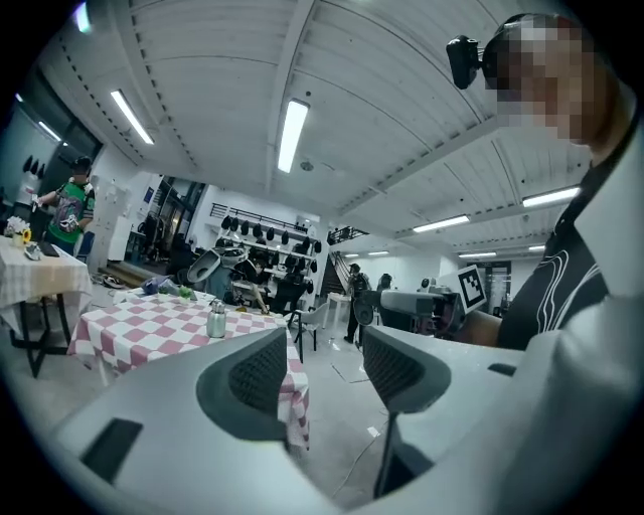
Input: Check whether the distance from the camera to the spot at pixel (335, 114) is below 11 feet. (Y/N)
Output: Y
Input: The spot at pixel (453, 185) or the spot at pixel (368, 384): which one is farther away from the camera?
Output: the spot at pixel (453, 185)
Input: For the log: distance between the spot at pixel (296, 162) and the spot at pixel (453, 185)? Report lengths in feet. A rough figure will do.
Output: about 9 feet
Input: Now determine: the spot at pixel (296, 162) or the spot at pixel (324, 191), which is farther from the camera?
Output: the spot at pixel (324, 191)
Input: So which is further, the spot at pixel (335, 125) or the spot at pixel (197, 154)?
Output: the spot at pixel (197, 154)
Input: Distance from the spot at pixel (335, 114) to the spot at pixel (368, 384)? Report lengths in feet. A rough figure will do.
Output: about 10 feet
